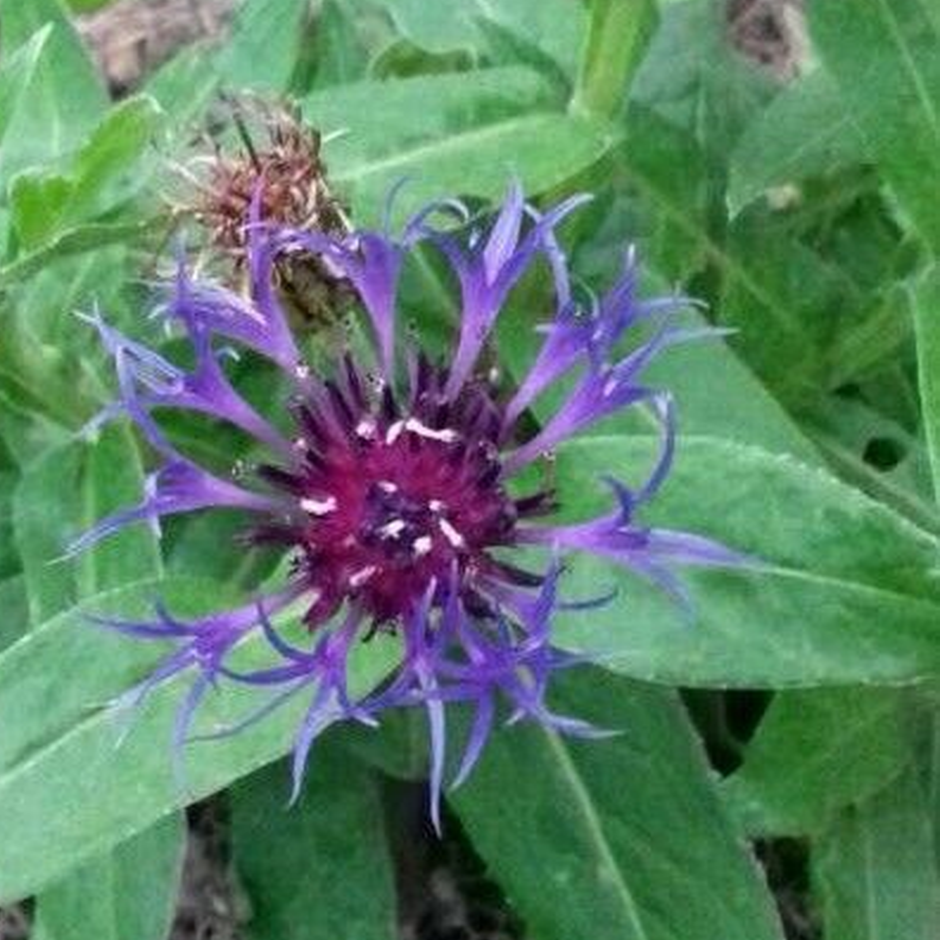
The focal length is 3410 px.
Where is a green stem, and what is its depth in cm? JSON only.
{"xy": [615, 24], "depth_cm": 35.2}
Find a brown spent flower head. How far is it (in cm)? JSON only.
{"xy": [281, 198], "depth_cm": 32.6}
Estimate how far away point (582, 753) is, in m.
0.374
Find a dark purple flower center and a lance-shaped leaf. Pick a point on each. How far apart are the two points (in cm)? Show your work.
Dark purple flower center: at (397, 494), depth ≈ 30.3 cm
Lance-shaped leaf: at (449, 136), depth ≈ 35.5 cm
Difference across the image ≈ 3.6 cm
Depth difference = 35.5 − 30.3 = 5.2 cm
Distance = √(difference across the image² + depth difference²) = √(3.6² + 5.2²) = 6.3 cm
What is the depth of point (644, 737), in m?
0.366
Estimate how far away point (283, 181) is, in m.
0.327
